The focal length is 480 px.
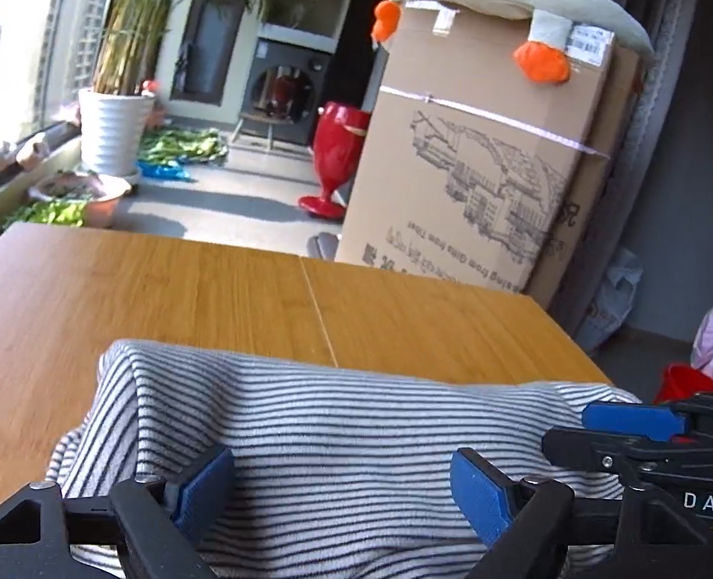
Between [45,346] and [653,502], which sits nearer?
[653,502]

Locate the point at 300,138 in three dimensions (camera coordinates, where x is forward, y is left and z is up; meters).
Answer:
(3.709, 0.436, 1.205)

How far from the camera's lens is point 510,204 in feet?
2.49

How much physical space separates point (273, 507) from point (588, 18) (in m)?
0.76

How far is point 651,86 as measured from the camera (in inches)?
42.92

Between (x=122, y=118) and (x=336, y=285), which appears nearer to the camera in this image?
(x=336, y=285)

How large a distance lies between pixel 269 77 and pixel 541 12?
3388 mm

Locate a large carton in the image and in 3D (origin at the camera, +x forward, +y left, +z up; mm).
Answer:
(500,172), at (769, -239, 198)

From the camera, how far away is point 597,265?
4.343ft

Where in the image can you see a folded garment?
(339, 443)

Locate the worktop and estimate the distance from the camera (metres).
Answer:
[184, 301], 0.313 metres

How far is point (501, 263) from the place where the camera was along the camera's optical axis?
30.90 inches

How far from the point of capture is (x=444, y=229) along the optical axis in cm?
87.4

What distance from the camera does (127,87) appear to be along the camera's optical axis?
1680mm

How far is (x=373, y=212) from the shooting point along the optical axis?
1028 mm

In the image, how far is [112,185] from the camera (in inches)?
61.67

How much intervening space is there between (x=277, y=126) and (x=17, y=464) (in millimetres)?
3784

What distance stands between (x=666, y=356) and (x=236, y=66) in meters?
3.54

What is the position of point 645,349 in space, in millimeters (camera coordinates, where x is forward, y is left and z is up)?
(1868, -1285, -232)

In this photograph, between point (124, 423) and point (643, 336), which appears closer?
point (124, 423)
